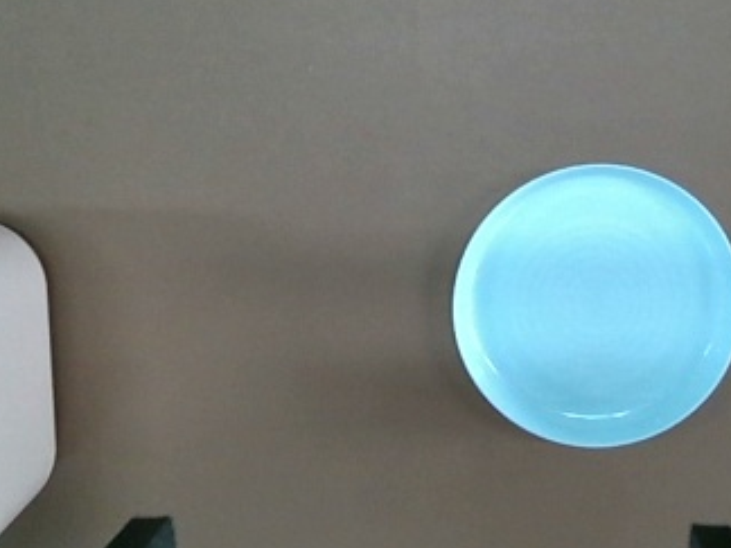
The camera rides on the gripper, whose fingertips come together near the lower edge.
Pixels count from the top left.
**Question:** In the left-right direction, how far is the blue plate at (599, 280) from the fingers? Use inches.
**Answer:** 3.2 right

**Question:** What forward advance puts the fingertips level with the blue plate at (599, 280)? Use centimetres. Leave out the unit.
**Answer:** 40.4

